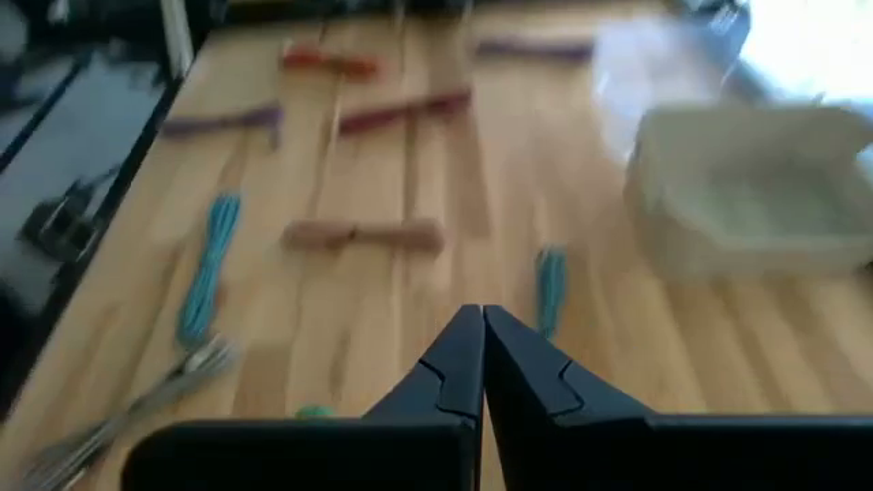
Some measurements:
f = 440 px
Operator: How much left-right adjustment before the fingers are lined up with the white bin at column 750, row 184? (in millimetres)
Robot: right 288mm
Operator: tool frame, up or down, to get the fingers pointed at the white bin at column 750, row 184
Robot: down
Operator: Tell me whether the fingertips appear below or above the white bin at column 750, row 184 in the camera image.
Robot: below
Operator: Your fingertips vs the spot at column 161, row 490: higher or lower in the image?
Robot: higher
